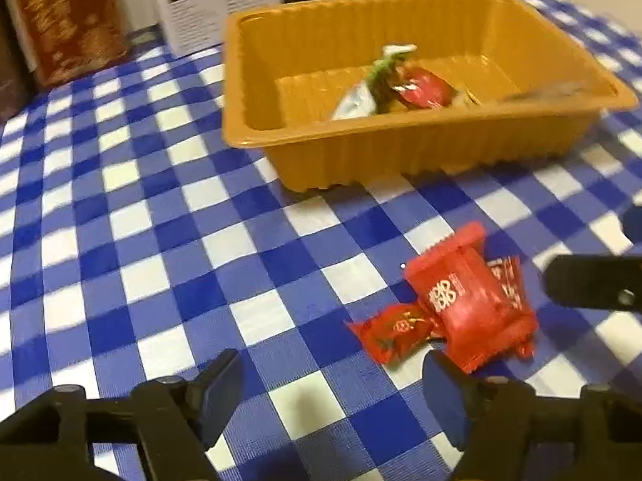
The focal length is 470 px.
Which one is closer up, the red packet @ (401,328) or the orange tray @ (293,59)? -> the red packet
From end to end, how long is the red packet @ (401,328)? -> 3.7 cm
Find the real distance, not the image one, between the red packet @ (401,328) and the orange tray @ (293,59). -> 28.5 cm
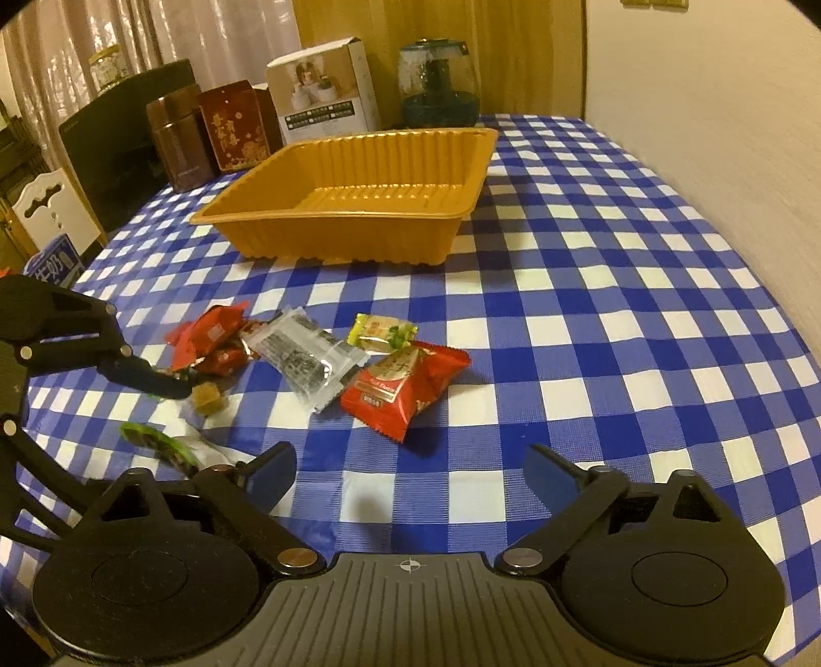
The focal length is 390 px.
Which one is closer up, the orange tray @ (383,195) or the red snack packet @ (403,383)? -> the red snack packet
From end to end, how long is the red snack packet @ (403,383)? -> 5.8 cm
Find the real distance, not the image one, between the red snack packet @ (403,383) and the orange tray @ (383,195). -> 30.0 cm
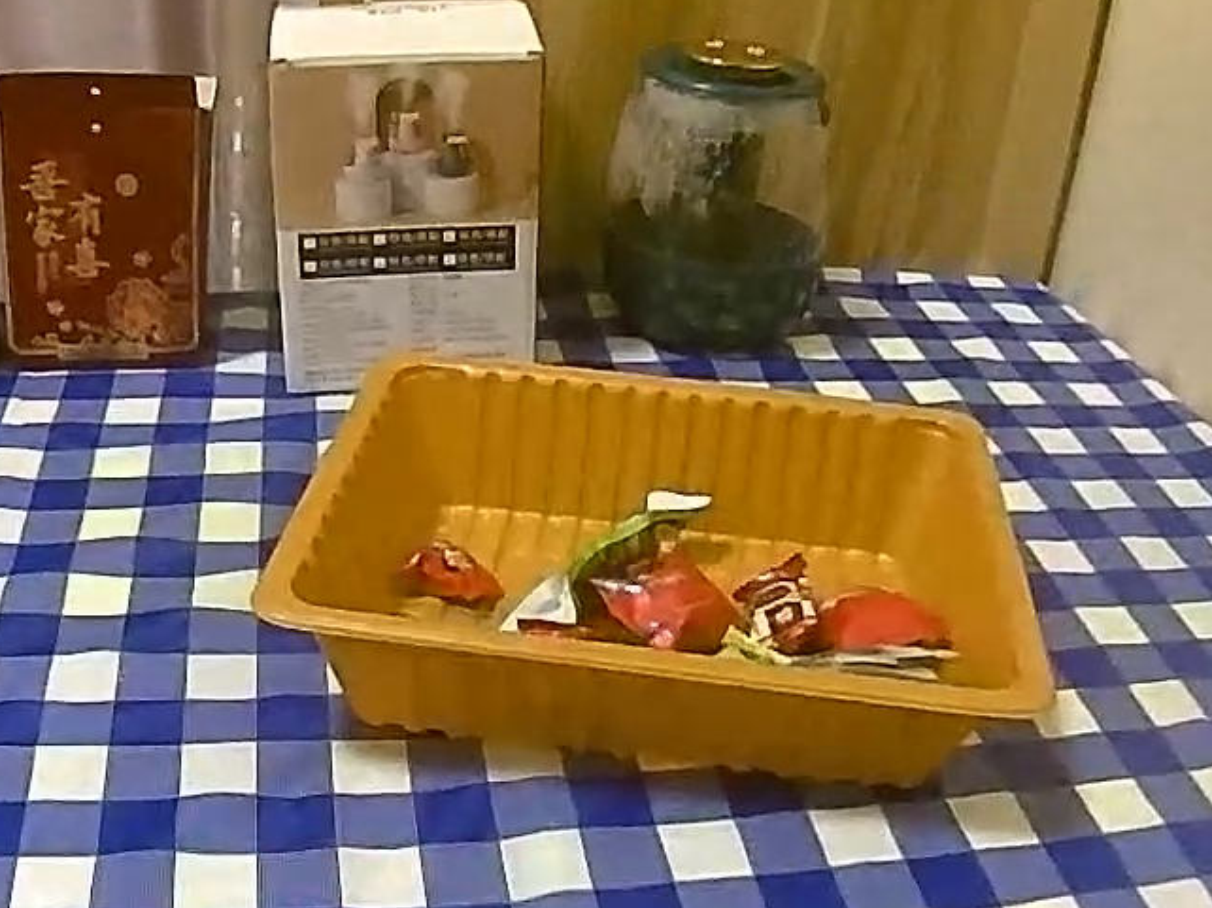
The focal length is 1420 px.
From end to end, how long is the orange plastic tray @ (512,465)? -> 27.3 cm
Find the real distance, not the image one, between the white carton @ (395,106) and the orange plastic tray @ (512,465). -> 18.8 cm
